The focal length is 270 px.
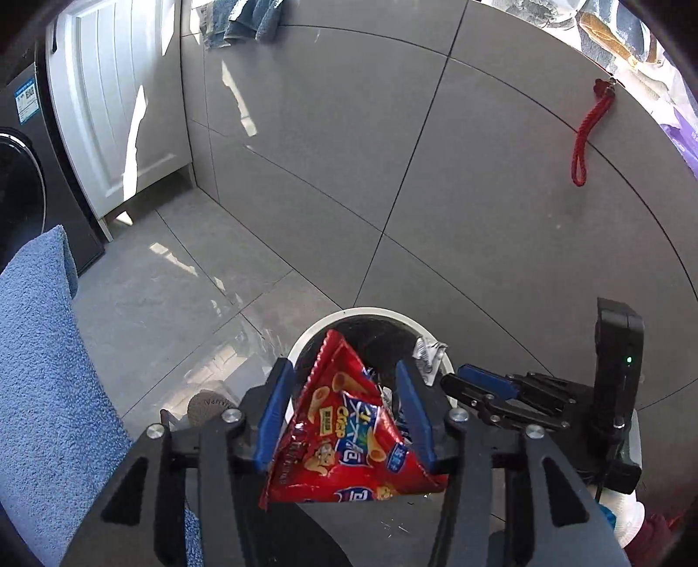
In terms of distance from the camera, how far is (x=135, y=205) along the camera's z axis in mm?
777

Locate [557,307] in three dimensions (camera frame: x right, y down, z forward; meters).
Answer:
(0.295, 0.019, 0.287)

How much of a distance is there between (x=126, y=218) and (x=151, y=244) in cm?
22.7

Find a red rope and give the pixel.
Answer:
(584,130)

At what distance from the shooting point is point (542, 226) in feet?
0.81

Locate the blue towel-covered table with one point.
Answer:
(39, 371)

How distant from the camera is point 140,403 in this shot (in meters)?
0.47

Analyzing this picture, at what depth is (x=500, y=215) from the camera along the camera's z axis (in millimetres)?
281

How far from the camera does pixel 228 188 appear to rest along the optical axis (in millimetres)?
720

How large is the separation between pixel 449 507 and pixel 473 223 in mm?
338

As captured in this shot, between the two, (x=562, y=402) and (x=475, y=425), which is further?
(x=562, y=402)

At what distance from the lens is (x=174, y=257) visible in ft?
2.29

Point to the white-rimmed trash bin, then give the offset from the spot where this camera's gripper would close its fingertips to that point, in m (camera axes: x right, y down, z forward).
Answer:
(314,332), offset (-0.042, 0.018, 0.238)

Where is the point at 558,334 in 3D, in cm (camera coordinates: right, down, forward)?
(32.0, 6.0, 30.5)

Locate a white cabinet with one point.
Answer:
(118,109)

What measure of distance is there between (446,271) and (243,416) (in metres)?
0.38

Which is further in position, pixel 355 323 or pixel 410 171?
pixel 355 323

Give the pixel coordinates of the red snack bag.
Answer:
(349, 436)

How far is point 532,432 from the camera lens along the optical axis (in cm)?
6.5

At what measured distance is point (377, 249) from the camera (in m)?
0.48

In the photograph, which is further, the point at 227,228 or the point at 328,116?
the point at 227,228

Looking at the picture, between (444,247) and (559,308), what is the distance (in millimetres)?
196
